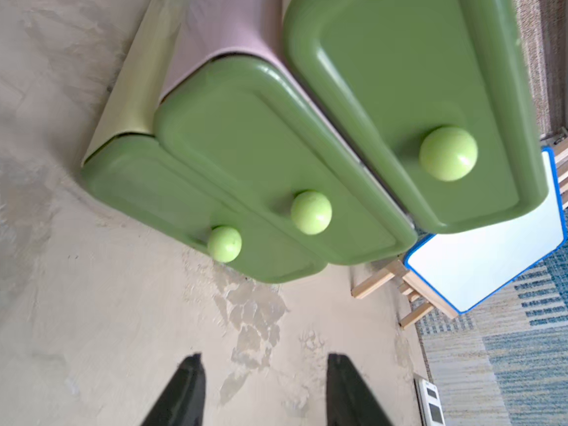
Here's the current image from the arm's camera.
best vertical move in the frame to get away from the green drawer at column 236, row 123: down
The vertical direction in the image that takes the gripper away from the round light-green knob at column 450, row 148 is down.
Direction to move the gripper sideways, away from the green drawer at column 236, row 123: right.
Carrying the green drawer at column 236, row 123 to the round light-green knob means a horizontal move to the right in the frame.
